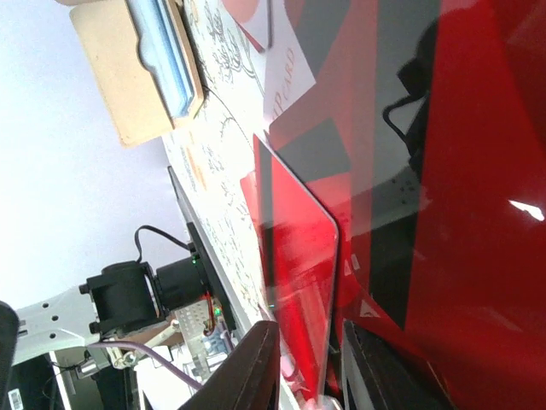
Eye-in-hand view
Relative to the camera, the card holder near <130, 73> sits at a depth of 0.274 metres.
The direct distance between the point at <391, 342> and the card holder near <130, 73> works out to 0.266 metres.
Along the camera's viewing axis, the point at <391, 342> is 0.074 metres out.
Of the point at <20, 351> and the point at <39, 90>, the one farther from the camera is the point at <39, 90>.
